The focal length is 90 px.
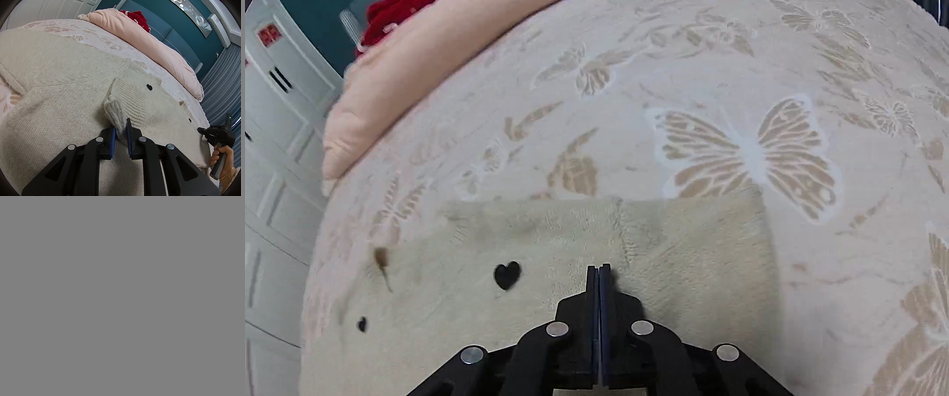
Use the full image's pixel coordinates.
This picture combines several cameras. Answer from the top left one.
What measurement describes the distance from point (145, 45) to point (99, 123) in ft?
2.158

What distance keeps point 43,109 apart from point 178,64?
989 mm

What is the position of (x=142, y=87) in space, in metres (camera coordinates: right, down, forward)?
(0.049, -0.022, 0.201)

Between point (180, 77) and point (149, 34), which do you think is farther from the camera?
point (180, 77)

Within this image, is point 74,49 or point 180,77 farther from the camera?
point 180,77

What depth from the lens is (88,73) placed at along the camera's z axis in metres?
0.143

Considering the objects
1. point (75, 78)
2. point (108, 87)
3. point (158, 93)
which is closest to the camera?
point (75, 78)

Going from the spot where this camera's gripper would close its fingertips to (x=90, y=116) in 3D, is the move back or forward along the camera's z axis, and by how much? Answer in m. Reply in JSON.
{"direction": "back", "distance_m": 0.031}

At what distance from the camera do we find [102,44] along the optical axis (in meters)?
0.273

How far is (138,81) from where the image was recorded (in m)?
0.212

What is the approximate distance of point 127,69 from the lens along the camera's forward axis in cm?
22.1

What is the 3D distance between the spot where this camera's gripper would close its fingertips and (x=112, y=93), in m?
0.043

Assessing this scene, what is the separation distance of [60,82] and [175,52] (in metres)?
1.317

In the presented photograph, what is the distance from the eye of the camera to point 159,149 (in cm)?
6.6

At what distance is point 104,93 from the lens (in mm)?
133

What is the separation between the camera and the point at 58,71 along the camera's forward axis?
0.350ft

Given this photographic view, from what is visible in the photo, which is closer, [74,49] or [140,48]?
[74,49]

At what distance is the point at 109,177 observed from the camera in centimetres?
6.4

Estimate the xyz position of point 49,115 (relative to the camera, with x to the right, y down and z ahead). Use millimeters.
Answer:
(-70, 17, 71)

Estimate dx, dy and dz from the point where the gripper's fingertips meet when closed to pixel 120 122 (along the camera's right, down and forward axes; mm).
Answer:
(0, -7, -26)

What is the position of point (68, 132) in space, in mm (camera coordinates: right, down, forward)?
(-49, 33, 74)

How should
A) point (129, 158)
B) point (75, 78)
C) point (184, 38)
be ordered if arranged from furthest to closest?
1. point (184, 38)
2. point (75, 78)
3. point (129, 158)

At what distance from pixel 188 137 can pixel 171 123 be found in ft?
0.334

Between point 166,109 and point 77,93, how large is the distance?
19.7 cm

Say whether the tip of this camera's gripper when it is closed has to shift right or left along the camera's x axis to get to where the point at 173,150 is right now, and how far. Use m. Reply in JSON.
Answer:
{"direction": "right", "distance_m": 0.043}

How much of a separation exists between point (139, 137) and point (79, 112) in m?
0.068

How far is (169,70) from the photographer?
2.349 ft
